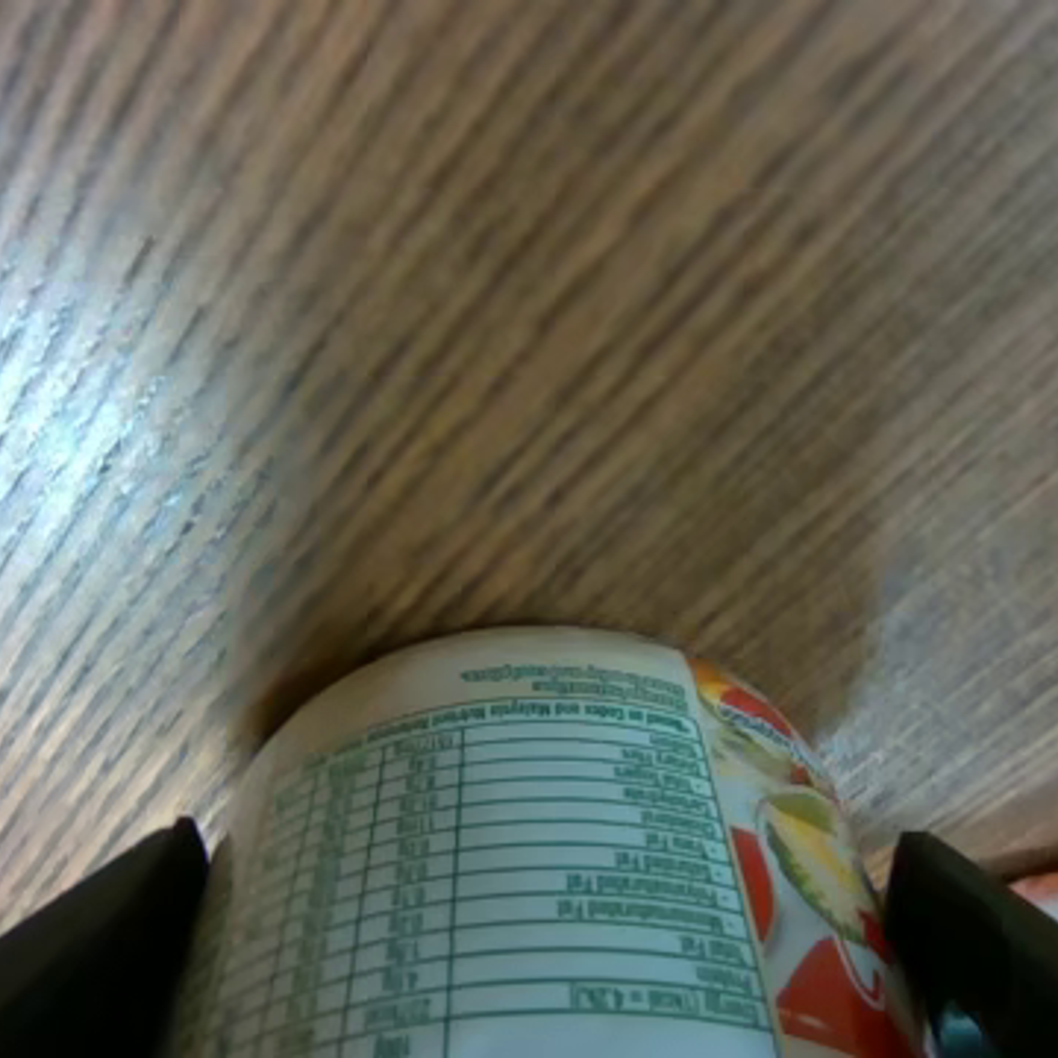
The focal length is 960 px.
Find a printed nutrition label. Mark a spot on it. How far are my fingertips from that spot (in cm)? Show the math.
Where the fingertips would meet: pixel (543, 877), depth ≈ 9.5 cm
Printed nutrition label: pixel (492, 900), depth ≈ 6.7 cm
Ahead = object depth - fingertip depth = 6.7 - 9.5 = -2.8 cm
Right of the fingertips ≈ -0.4 cm
Down from the fingertips ≈ -0.8 cm
Total distance = sqrt(ahead^2 + right^2 + down^2) = sqrt((-2.8)^2 + (-0.4)^2 + (-0.8)^2) = 2.9 cm
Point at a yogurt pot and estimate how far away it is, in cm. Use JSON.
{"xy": [551, 877], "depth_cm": 6.9}
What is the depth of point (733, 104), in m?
0.071
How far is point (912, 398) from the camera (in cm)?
8.4
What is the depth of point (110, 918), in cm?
7.4
